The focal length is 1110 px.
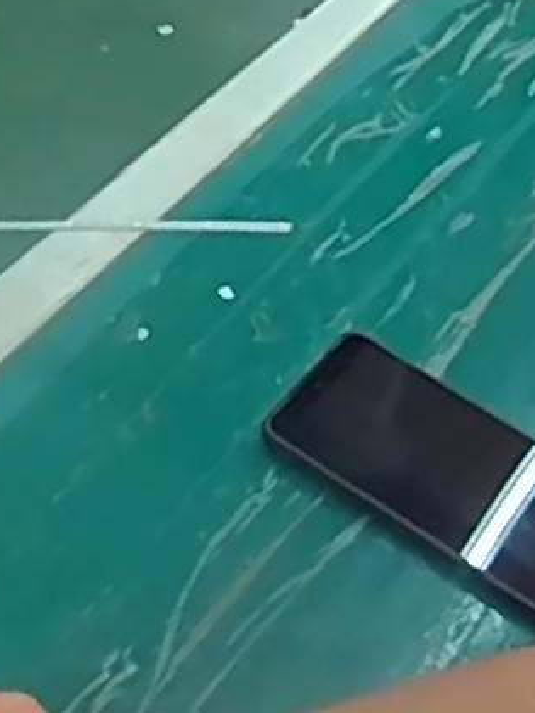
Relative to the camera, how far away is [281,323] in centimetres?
55.7

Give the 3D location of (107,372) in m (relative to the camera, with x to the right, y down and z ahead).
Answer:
(-0.075, 0.008, 0.535)

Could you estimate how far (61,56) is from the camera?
0.708 m

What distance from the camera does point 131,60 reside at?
714mm

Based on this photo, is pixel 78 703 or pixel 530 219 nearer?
pixel 78 703

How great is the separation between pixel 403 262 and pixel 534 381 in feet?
0.329

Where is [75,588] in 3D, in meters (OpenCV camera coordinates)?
(-0.080, 0.097, 0.472)

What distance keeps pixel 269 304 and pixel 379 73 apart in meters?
0.210

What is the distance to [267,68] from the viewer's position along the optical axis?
0.713m

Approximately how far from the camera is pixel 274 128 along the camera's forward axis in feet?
2.170

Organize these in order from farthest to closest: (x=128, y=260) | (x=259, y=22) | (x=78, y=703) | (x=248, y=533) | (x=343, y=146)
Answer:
(x=259, y=22) > (x=343, y=146) > (x=128, y=260) > (x=248, y=533) > (x=78, y=703)

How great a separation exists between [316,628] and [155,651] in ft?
0.221

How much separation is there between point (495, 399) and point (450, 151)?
0.185 m

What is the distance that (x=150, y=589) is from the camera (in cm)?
46.9

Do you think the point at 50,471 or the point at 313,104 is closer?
the point at 50,471

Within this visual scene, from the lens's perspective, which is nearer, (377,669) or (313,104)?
(377,669)

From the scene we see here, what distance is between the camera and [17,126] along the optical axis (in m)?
0.672

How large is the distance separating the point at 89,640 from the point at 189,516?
6.9 centimetres

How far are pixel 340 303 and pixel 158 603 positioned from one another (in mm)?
185

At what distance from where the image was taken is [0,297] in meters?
0.558

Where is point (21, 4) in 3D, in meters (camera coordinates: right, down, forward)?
(-0.156, -0.224, 0.730)

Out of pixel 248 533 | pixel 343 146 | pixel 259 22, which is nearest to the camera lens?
pixel 248 533

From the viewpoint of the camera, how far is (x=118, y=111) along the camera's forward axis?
687 mm
